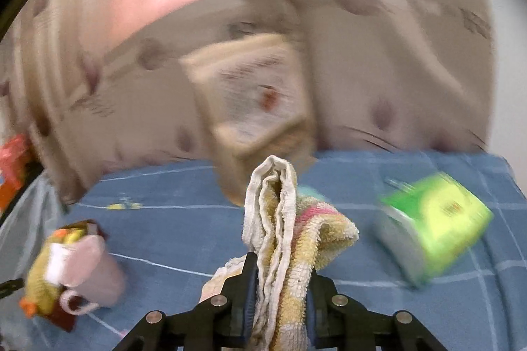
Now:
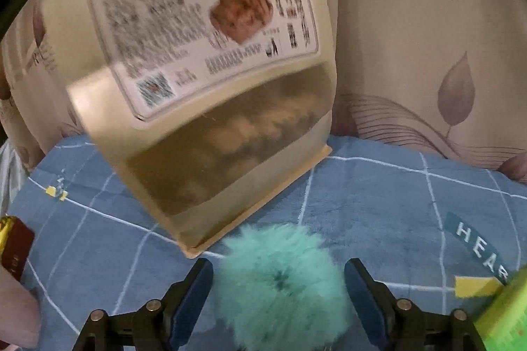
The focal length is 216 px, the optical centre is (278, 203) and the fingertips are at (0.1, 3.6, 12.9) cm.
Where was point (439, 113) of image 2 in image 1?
[374, 125]
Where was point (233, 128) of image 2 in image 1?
[270, 149]
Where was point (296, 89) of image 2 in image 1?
[295, 130]
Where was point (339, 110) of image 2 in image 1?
[317, 136]
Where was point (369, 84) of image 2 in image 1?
[329, 119]
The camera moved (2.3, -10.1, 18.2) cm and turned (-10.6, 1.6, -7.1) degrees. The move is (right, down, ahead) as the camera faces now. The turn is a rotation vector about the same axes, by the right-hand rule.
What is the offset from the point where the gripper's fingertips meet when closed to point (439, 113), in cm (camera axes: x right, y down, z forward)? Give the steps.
Same point in image 1: (374, 125)
Lens distortion: too large to triangulate
Depth ≈ 19.2 cm
Right of the camera ≈ 19.7 cm
Down from the camera ≈ -11.0 cm
From the fingertips = (right, down, depth) - fingertips = (19.7, -11.0, 19.2) - (0.1, 3.6, 12.9) = (19.6, -14.6, 6.3) cm
Is that point where the fingertips would close? no
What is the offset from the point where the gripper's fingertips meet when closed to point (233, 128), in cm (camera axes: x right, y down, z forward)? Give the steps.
Same point in image 1: (270, 149)
Lens distortion: too large to triangulate
Depth ≈ 13.6 cm
Right of the camera ≈ -3.0 cm
Down from the camera ≈ -5.0 cm
From the fingertips = (right, down, depth) - fingertips = (-3.0, -5.0, 13.6) - (0.1, 3.6, 12.9) = (-3.1, -8.6, 0.7) cm
Is that point where the fingertips would close? no
